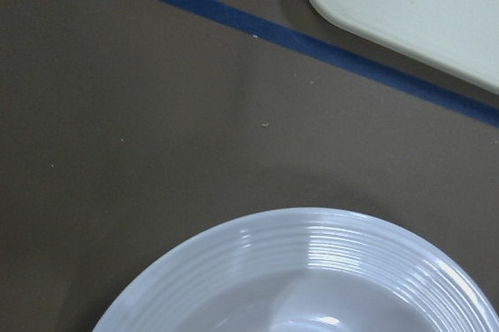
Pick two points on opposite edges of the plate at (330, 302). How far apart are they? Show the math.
Actual size ≈ 18.3 cm
Opposite edges: (102, 317), (496, 317)
Apparent size = 496 - 102 = 394 px
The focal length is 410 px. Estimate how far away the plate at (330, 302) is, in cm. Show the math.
Distance from the camera = focal length × actual size / apparent size = 410 × 18.3 / 394 = 19.0 cm
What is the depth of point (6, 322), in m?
0.20
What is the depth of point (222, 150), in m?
0.22
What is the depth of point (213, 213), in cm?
21.6
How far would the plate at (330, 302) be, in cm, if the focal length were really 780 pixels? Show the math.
Distance from the camera = focal length × actual size / apparent size = 780 × 18.3 / 394 = 36.2 cm
